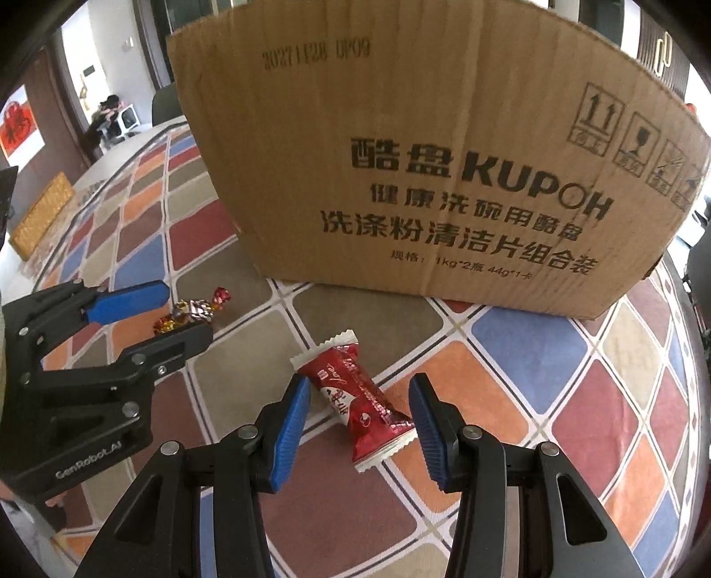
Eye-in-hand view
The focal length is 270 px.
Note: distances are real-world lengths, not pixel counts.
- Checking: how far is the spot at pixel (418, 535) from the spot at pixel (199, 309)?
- 17.0 centimeters
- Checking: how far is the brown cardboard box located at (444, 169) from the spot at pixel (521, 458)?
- 9.8 centimeters
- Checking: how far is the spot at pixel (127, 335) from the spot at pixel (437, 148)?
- 23.2 centimeters
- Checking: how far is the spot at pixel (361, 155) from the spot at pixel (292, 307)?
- 10.1 centimeters
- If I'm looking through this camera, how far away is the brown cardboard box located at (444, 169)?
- 8.1 centimeters
